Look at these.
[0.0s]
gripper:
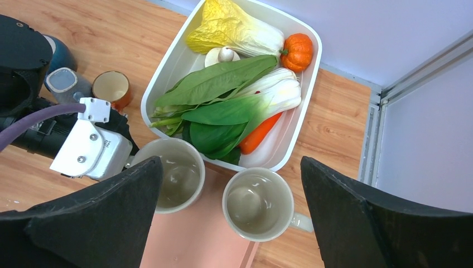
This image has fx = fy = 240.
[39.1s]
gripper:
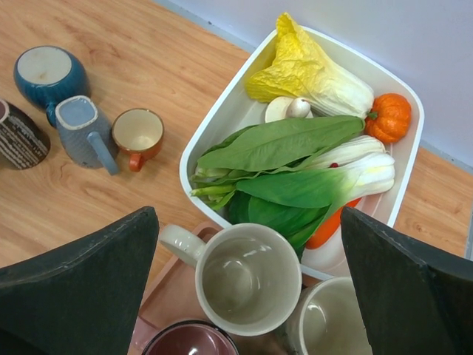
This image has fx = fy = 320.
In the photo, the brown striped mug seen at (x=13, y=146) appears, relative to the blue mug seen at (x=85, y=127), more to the left.
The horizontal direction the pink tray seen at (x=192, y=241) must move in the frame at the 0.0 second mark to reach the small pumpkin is right.
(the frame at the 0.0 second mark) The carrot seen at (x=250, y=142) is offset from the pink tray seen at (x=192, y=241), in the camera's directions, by 10.2cm to the right, 16.7cm up and 4.3cm forward.
